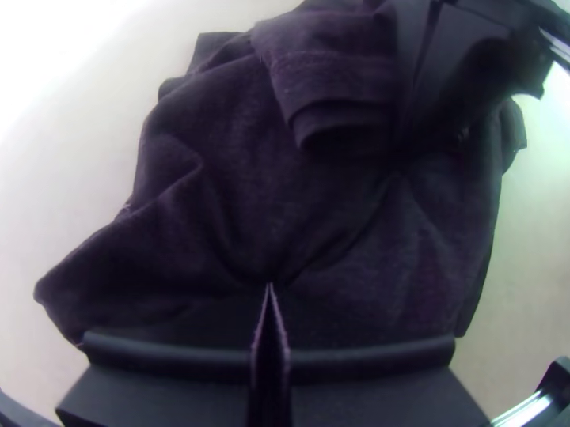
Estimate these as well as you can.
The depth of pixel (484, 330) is 0.112 m.
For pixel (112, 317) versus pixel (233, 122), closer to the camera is pixel (112, 317).
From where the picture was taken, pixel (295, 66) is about 0.110 m away.
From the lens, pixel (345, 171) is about 0.109 m away.
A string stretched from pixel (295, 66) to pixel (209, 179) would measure 0.063 m.
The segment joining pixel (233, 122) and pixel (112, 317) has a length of 0.095 m.
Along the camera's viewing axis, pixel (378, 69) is 0.113 m out.
